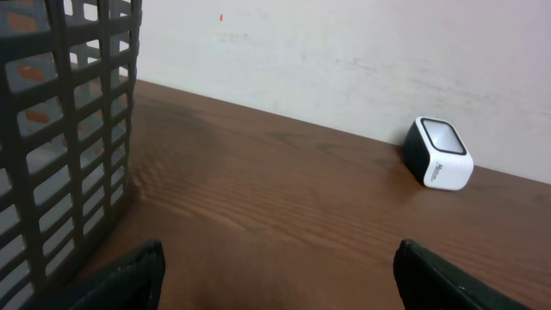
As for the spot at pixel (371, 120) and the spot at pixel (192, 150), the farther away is the spot at pixel (371, 120).
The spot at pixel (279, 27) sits 21.3 in from the camera.
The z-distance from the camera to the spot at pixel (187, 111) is 21.0 in.
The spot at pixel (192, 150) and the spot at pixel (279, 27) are 11.8 in apart.
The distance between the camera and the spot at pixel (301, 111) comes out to 24.5 in.
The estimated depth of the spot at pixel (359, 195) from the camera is 16.7 in.
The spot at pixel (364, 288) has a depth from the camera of 11.2 in.
